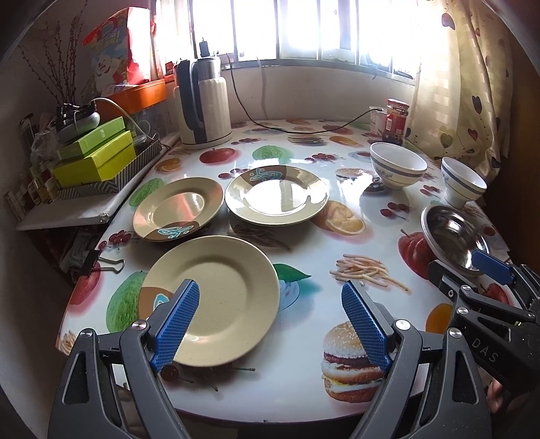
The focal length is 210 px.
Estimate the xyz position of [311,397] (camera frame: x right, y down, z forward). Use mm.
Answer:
(34, 139, 123)

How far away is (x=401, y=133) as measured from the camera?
45.0 cm

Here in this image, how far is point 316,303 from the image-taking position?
0.621ft

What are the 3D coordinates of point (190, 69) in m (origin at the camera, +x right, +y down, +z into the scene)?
(-0.158, -0.319, 0.311)

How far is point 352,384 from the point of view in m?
0.126

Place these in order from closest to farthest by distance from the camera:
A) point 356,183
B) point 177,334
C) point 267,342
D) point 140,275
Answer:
point 177,334 → point 267,342 → point 140,275 → point 356,183

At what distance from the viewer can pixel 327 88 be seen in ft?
1.907

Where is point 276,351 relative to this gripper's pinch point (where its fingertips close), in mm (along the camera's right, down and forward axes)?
(7, 73, 26)

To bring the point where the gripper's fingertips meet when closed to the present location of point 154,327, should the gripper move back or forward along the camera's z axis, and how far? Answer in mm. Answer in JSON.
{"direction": "back", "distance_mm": 62}

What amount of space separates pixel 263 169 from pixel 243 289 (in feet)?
0.707

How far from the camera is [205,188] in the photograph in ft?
1.046

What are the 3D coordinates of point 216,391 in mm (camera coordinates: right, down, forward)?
(-44, 137, 129)

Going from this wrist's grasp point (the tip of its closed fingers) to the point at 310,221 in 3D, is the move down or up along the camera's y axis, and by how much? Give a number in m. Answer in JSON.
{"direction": "up", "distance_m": 0.042}

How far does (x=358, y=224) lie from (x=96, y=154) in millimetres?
532

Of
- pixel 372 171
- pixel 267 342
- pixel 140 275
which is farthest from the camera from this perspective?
pixel 372 171

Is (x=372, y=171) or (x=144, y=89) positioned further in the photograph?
(x=144, y=89)

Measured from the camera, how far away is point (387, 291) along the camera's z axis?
189 mm

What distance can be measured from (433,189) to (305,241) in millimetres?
321

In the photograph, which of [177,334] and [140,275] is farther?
[140,275]

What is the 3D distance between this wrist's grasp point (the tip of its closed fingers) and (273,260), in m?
0.099

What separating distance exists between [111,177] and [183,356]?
45.1 cm

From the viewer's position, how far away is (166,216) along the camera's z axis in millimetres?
282

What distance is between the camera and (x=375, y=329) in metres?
0.070

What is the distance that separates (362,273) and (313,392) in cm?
13.5

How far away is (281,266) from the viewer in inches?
8.78

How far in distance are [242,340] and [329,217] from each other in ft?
0.635

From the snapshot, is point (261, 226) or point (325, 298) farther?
point (261, 226)
